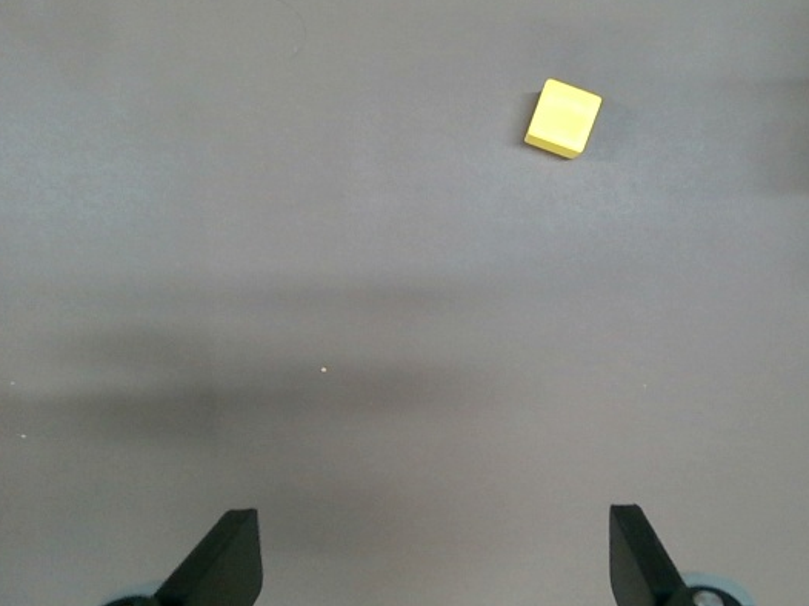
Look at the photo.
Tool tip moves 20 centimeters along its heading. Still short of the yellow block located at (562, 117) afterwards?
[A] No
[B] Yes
B
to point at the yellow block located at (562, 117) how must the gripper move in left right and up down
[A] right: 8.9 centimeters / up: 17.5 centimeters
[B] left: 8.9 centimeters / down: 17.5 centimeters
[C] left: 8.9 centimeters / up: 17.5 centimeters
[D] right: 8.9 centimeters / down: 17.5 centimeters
A
